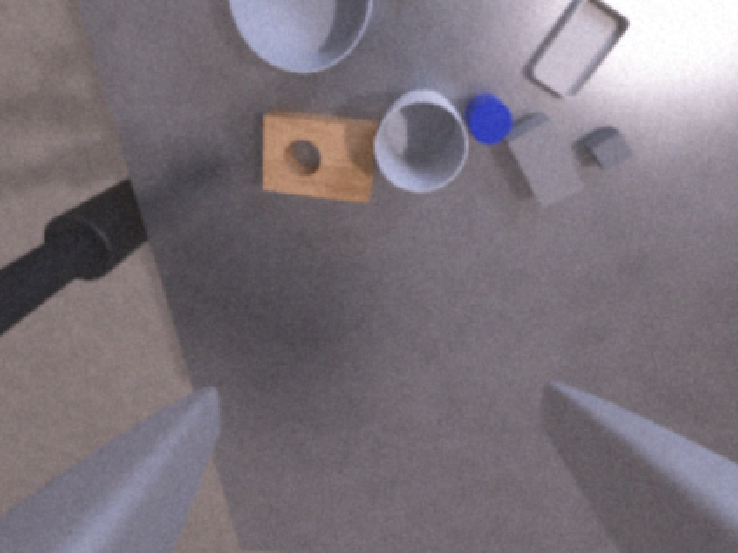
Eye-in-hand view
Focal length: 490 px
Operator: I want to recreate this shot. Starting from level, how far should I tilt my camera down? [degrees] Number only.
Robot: 62
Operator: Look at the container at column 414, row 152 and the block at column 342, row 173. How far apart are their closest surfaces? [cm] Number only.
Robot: 0.5
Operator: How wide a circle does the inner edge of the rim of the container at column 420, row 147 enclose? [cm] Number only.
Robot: 7.6
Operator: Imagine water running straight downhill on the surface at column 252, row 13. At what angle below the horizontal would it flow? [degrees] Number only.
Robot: 80
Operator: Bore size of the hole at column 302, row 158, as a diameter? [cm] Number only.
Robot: 3.9
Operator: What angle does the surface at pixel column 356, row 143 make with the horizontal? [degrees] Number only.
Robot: 0
